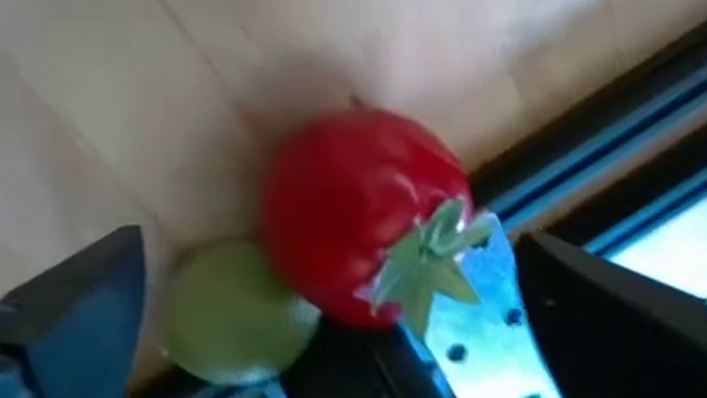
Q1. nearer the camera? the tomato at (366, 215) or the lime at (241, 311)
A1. the tomato

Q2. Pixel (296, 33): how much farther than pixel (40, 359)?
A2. Close to 5 inches.

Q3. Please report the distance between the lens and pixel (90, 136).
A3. I'd say 7 inches.

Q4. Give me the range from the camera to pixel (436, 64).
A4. Looks like 9 inches.

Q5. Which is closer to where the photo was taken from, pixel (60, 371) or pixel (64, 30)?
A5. Going with pixel (60, 371).

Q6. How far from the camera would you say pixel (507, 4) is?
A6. That's 9 inches.

